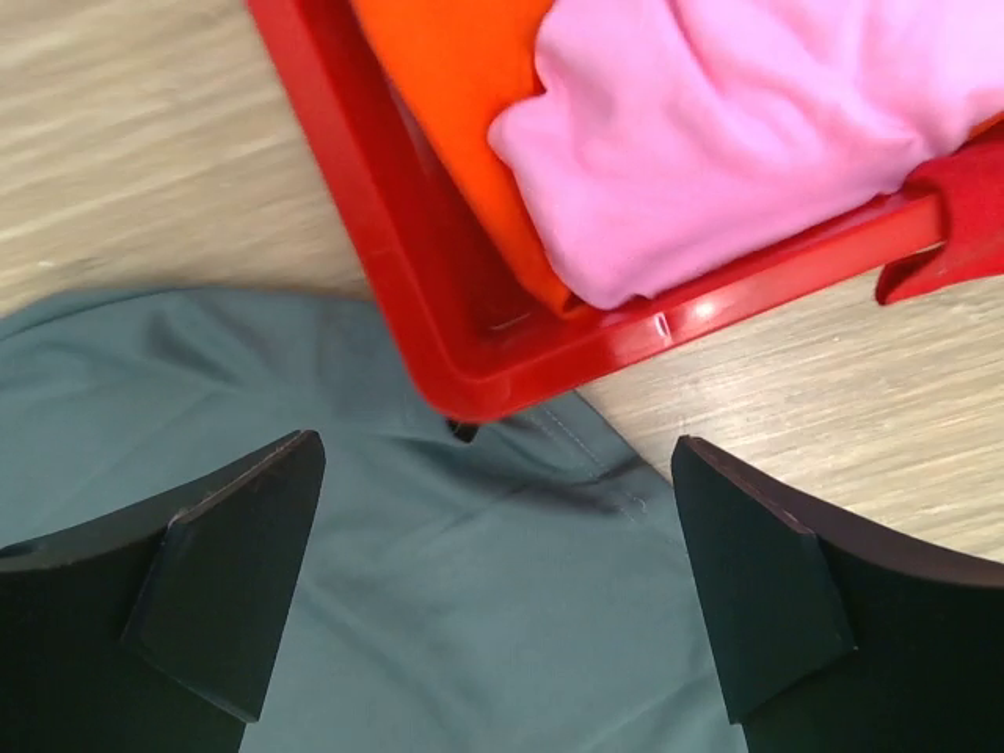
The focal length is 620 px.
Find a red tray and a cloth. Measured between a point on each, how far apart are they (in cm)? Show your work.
Red tray: at (487, 353), depth ≈ 21.1 cm
Cloth: at (698, 129), depth ≈ 19.2 cm
Difference across the image ≈ 9.7 cm
Depth difference = 21.1 - 19.2 = 1.9 cm
Straight-line distance = √(difference across the image² + depth difference²) = √(9.7² + 1.9²) = 9.9 cm
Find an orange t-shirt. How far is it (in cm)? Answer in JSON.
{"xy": [458, 58], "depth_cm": 19.7}
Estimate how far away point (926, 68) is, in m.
0.18
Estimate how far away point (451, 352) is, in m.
0.18
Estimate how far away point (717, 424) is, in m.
0.26
